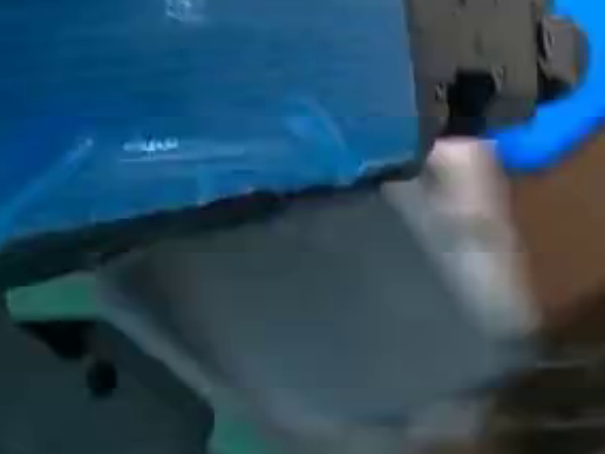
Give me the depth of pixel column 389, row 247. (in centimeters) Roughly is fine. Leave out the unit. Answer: 113
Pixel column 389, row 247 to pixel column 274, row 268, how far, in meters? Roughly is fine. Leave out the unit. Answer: 0.17
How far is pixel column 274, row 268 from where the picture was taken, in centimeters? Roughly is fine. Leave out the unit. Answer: 119
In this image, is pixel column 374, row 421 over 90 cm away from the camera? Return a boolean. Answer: True
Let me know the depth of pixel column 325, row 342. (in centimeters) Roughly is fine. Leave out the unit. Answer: 119
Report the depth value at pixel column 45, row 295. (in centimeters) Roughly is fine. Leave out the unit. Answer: 54
